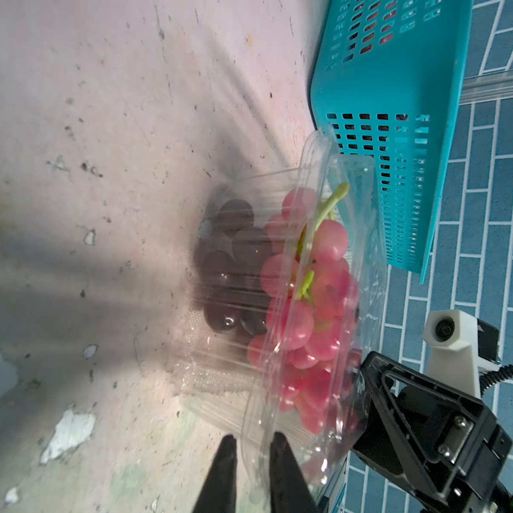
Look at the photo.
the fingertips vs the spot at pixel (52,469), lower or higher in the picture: higher
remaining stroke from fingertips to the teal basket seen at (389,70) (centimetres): 16.9
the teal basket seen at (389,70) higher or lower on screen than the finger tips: higher
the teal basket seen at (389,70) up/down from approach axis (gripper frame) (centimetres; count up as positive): 11.6
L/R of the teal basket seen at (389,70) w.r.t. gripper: right
